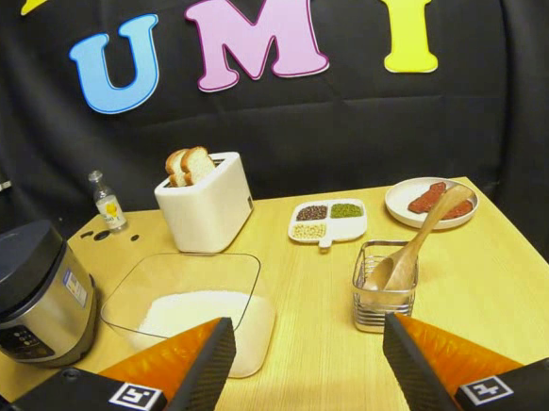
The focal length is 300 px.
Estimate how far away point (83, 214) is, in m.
0.91
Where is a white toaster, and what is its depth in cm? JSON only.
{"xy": [204, 205], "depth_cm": 54.5}
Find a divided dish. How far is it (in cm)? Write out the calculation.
Position in the image: (328, 219)
Opposite edges: (288, 227), (367, 220)
Apparent span = sqrt((367 - 288)^2 + (227 - 220)^2) = 79 px
True span ≈ 16.6 cm
Depth = focal length * true span / apparent span = 300 * 16.6 / 79 = 63.0 cm
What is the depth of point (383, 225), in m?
0.59
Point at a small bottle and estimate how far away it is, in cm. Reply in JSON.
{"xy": [107, 200], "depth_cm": 68.7}
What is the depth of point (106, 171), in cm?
85.1
